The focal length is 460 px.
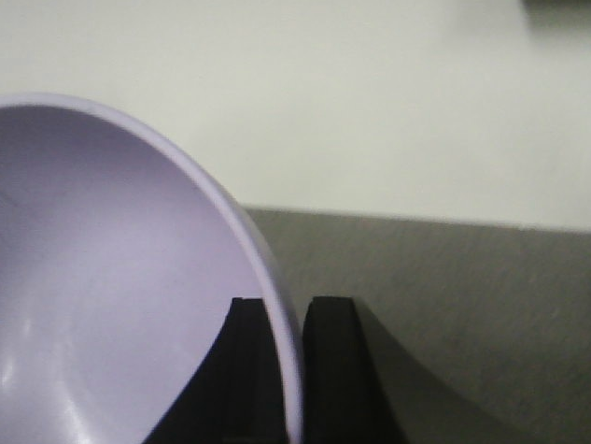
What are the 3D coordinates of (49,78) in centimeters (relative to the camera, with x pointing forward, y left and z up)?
(72.0, 38.3, 22.3)

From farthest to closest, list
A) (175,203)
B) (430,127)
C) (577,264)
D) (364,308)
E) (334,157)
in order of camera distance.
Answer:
(334,157) > (430,127) > (577,264) > (175,203) > (364,308)

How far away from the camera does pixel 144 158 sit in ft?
0.426

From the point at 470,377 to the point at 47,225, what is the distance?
382mm

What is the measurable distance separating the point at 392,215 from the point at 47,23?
560 mm

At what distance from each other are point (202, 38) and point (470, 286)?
443mm

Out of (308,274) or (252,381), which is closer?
(252,381)

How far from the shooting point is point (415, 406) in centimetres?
7.1

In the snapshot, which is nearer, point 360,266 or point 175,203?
point 175,203

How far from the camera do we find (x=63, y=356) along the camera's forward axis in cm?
17.0

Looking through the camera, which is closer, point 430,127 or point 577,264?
point 577,264

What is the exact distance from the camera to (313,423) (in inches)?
3.00

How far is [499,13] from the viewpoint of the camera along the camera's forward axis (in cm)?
46.7

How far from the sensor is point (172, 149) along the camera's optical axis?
4.10 inches

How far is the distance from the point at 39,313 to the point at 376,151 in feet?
1.638

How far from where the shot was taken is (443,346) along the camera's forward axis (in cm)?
45.0

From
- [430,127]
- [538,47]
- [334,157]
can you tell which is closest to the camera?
[538,47]

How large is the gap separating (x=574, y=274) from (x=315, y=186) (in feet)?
1.119

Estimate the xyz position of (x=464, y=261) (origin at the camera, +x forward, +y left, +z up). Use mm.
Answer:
(534, -193, -45)

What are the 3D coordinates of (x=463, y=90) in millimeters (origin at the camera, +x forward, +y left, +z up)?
(524, -191, 150)

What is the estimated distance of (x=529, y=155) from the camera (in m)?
0.544

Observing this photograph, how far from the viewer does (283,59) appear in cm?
57.3

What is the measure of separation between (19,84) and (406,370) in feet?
2.794
